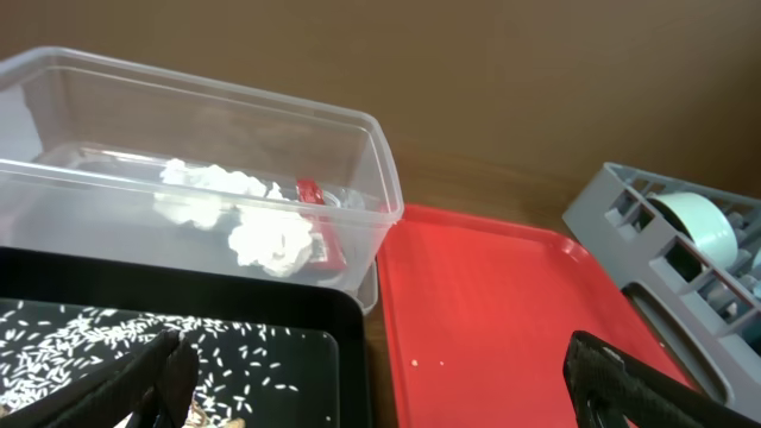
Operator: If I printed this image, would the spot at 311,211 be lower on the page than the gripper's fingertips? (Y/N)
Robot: N
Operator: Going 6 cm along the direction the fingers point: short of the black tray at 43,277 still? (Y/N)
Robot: Y
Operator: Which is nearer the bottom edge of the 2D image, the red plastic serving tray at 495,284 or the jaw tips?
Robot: the jaw tips
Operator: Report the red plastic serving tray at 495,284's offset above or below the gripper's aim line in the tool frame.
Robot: 18.1 cm down
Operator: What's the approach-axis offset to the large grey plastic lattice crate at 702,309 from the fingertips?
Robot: 23.8 cm
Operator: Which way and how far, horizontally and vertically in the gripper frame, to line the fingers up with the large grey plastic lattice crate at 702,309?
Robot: 32.9 cm right; 18.6 cm down
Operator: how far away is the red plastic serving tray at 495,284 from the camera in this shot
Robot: 42.1 cm
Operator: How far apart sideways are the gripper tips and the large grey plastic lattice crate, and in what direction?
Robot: 32.9 cm right
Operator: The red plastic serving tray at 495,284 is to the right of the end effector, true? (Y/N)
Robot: Y
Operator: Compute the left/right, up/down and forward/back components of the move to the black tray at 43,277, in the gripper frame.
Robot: 22.6 cm left; 7.8 cm down; 14.0 cm forward
